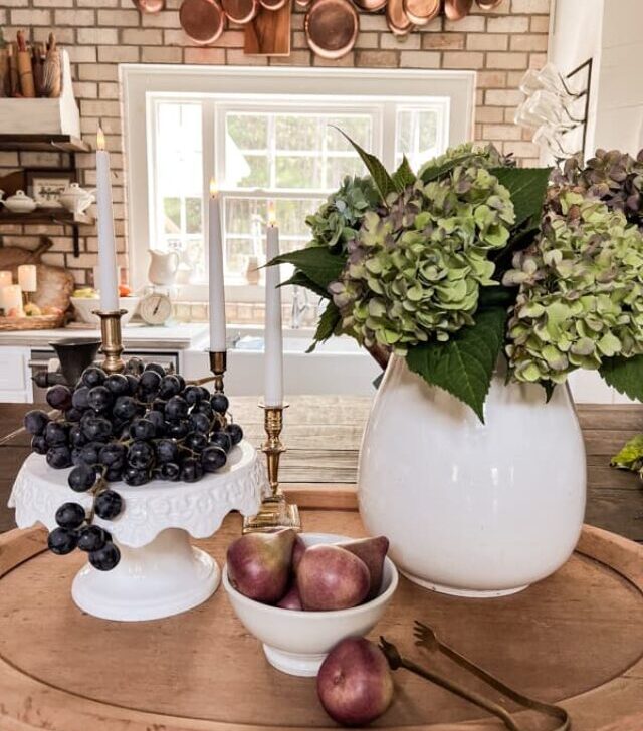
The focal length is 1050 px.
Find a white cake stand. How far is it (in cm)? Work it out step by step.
Location: (148, 534)
Opposite edges: (19, 526), (258, 508)
Size in pixels = sqrt((258 - 19)**2 + (526 - 508)**2) = 240 px
Real size ~ 22.4 cm
Distance from the camera = focal length * real size / size in pixels = 1050 * 22.4 / 240 = 98.0 cm
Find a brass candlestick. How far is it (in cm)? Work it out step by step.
Location: (277, 500)
Opposite edges: (272, 531), (274, 406)
Size in pixels = sqrt((274 - 272)**2 + (531 - 406)**2) = 125 px
Real size ~ 14.0 cm
Distance from the camera = focal length * real size / size in pixels = 1050 * 14.0 / 125 = 117.6 cm
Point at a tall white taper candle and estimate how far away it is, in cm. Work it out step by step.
Location: (272, 319)
Opposite edges: (270, 207), (274, 406)
Size in pixels = sqrt((274 - 270)**2 + (406 - 207)**2) = 199 px
Real size ~ 21.3 cm
Distance from the camera = focal length * real size / size in pixels = 1050 * 21.3 / 199 = 112.4 cm
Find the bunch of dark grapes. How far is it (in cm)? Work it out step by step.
Location: (127, 445)
Opposite edges: (50, 533), (205, 389)
Size in pixels = sqrt((205 - 50)**2 + (533 - 389)**2) = 212 px
Real size ~ 19.4 cm
Distance from the camera = focal length * real size / size in pixels = 1050 * 19.4 / 212 = 96.1 cm
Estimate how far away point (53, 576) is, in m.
1.064
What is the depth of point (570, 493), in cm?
99.0
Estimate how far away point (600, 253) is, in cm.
87.6
